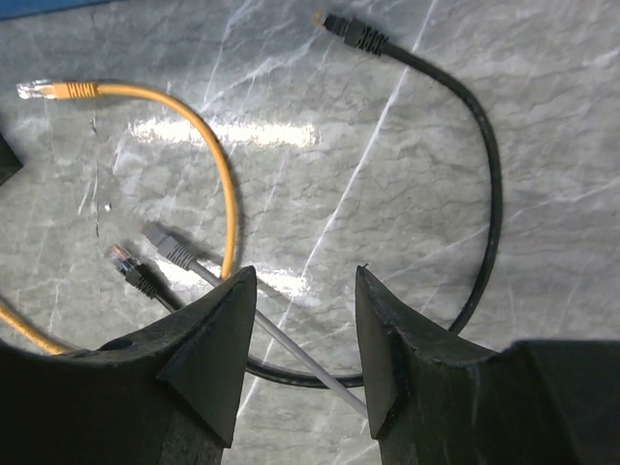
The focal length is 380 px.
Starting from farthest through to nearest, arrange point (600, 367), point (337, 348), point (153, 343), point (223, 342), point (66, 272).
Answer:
point (66, 272) → point (337, 348) → point (223, 342) → point (153, 343) → point (600, 367)

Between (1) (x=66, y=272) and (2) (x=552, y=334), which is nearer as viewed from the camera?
(2) (x=552, y=334)

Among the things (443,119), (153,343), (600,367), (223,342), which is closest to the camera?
(600,367)

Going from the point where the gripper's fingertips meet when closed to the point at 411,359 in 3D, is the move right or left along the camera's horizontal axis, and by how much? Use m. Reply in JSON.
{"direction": "right", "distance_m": 0.021}

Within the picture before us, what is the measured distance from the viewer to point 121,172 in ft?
0.820

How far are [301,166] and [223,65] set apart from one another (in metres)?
0.077

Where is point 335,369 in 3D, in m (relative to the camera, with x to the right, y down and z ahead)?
(0.012, 0.090, 0.245)

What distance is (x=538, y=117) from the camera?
20.6cm

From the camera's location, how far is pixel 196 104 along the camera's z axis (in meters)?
0.236

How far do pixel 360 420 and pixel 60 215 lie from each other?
246 millimetres

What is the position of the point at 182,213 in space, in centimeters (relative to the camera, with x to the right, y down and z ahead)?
(-8.7, -1.1, 24.7)

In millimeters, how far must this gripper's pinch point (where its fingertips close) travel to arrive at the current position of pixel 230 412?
57

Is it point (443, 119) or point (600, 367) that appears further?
point (443, 119)

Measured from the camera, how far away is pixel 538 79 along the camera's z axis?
204 millimetres

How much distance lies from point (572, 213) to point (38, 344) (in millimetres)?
366

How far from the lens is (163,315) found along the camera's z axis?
260 millimetres

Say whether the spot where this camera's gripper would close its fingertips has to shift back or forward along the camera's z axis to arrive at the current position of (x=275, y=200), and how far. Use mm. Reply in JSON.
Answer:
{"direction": "forward", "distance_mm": 87}

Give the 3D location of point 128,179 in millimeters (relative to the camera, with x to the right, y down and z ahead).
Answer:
(-124, -33, 250)

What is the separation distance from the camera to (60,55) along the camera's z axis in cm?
24.6

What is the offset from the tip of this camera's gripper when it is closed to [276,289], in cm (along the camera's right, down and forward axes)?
(-2.1, 1.9, 9.4)

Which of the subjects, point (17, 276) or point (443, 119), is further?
point (17, 276)

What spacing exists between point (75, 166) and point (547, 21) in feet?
0.978

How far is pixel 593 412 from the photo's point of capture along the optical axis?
0.099 ft

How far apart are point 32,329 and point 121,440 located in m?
0.289

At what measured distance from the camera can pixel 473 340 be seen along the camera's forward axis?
0.749 feet

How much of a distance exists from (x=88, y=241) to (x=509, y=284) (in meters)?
0.273

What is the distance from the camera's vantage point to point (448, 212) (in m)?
0.221
